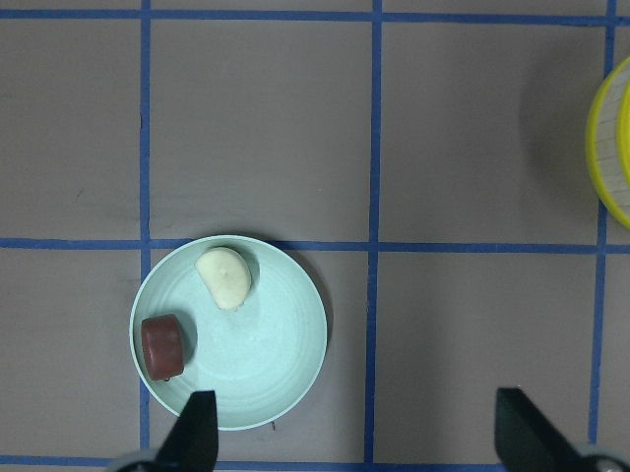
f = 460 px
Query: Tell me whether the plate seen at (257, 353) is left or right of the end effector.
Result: Left.
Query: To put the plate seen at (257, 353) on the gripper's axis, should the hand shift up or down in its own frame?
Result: Down.
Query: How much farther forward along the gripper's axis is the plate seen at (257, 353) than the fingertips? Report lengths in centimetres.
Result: 31.4 cm.
